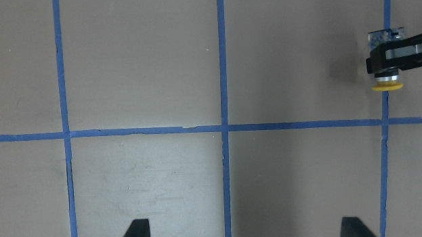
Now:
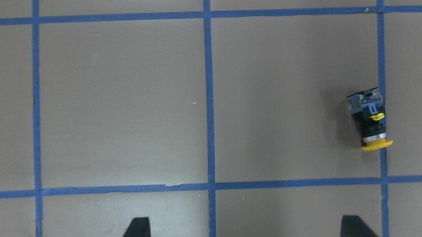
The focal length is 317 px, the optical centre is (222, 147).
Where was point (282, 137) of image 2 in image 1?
[290, 82]
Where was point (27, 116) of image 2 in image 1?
[52, 63]
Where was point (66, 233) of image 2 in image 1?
[93, 171]
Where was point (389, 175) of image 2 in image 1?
[389, 117]
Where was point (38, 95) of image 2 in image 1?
[61, 43]
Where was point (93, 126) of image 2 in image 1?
[113, 73]
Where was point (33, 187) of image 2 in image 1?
[61, 130]
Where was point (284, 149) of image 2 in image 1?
[292, 93]
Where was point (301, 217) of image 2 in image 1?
[307, 156]
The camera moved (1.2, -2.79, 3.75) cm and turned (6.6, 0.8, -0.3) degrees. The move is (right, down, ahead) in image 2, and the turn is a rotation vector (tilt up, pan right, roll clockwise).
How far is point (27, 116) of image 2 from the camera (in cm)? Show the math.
In image 1: (52, 63)
Lens distortion: small
Corrected for the turn = (52, 63) rotated by (-6.6, -0.8, 0.3) degrees = (51, 100)
Shift in x = 51 - 27 = 24 px
Pixels from centre = 51 - 222 = -171 px
Depth = (focal length * move right - pixels from centre * move ahead) / shift = (317 * 1.2 - (-171) * 3.75) / 24 = (380.4 - (-641.25)) / 24 = 1021.65 / 24 = 42.6 cm
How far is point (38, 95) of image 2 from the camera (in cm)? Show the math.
In image 1: (61, 43)
Lens distortion: small
Corrected for the turn = (61, 43) rotated by (-6.6, -0.8, 0.3) degrees = (61, 81)
Shift in x = 61 - 38 = 23 px
Pixels from centre = 61 - 222 = -161 px
Depth = (focal length * move right - pixels from centre * move ahead) / shift = (317 * 1.2 - (-161) * 3.75) / 23 = (380.4 - (-603.75)) / 23 = 984.15 / 23 = 42.8 cm
